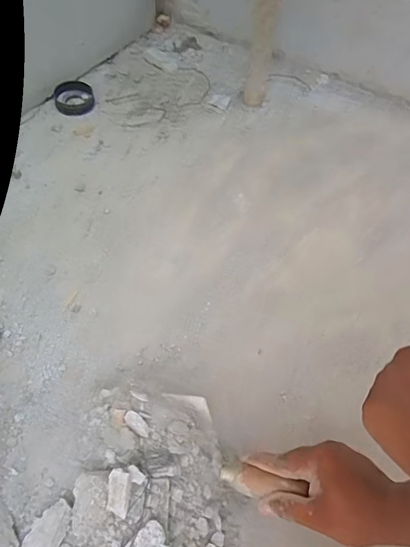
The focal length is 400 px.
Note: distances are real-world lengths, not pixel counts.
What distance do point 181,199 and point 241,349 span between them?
32.6 cm

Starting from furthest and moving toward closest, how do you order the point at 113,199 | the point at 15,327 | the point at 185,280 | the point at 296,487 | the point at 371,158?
1. the point at 371,158
2. the point at 113,199
3. the point at 185,280
4. the point at 15,327
5. the point at 296,487

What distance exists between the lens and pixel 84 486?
1.350ft

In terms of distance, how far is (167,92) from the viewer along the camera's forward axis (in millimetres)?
958

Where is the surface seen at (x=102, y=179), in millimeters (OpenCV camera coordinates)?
(-194, -177, 761)

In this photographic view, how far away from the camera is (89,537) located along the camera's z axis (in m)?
0.397

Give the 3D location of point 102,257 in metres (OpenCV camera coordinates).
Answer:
(-0.166, -0.026, 0.653)

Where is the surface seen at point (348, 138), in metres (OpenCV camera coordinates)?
(0.313, -0.294, 0.876)

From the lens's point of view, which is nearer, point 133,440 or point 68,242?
point 133,440

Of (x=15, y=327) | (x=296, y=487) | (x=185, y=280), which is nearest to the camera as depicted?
(x=296, y=487)

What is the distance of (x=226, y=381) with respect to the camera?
1.778 feet

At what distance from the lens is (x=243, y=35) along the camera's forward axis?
3.545ft

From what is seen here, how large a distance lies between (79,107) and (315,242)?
0.585 metres

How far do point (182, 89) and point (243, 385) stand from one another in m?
0.733

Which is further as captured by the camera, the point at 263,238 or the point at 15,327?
the point at 263,238

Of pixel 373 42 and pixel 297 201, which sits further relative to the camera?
pixel 373 42

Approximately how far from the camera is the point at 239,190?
2.514 ft

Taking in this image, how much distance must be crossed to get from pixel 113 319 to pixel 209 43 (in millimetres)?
873

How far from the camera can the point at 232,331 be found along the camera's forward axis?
588 mm

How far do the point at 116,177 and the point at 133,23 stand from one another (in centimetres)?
55.5

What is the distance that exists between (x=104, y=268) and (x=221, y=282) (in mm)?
187

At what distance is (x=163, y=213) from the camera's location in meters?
0.729

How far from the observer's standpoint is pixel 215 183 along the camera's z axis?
2.570ft
